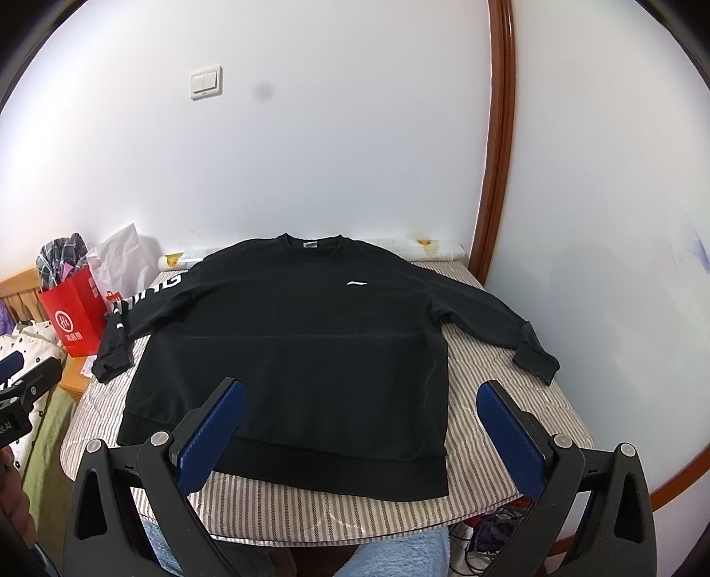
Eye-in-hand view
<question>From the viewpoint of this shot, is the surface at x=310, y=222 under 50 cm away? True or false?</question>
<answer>False.</answer>
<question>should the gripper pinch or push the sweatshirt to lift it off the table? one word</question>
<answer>Pinch</answer>
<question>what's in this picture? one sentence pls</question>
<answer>A black sweatshirt is spread out on a striped surface against a white wall, with gripper jaws with blue pads in the foreground.</answer>
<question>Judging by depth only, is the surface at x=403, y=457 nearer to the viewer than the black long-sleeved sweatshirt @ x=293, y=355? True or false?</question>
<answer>True.</answer>
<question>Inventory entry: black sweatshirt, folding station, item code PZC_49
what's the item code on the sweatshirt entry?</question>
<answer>PZC_49</answer>
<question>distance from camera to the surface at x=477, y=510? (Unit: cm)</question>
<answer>Approx. 23.9 cm.</answer>
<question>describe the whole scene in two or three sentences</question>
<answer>A black long-sleeved top lies flat on a table with a striped cover, pushed up against a white wall with a light switch. To the left are a red bag, a white plastic bag and part of what looks like a bed. Black gripper jaws with blue pads reach in from the bottom, and someone's legs in blue can be seen below the table edge.</answer>
